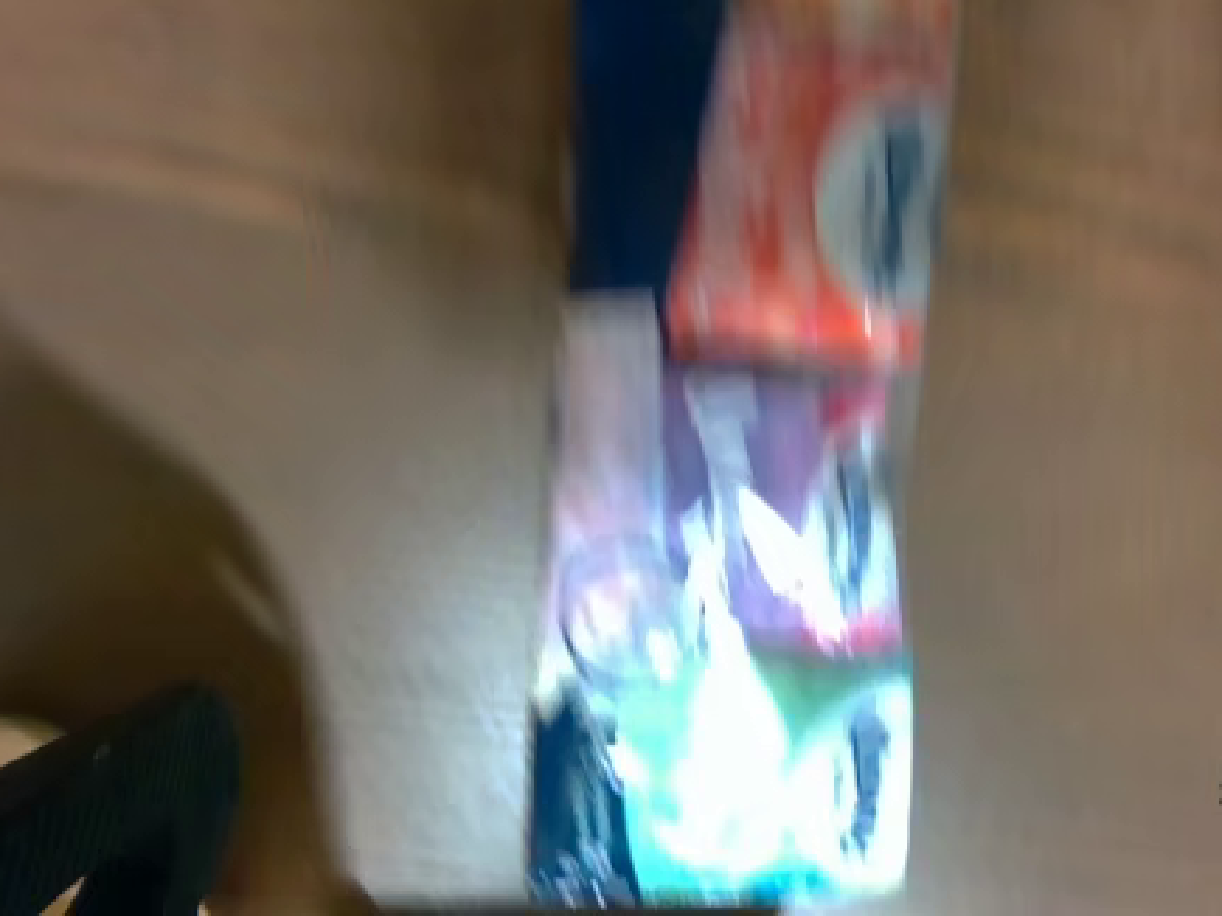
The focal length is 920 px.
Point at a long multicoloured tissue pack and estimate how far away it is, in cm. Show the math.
Location: (720, 701)
Endpoints: (557, 393), (911, 413)
Size in the image = sqrt((911 - 557)^2 + (413 - 393)^2) = 355 px
Real size: about 6.3 cm
Depth = focal length * real size / size in the image = 920 * 6.3 / 355 = 16.3 cm
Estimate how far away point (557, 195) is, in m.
0.214
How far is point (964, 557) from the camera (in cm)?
22.6
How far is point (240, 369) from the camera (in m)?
0.216
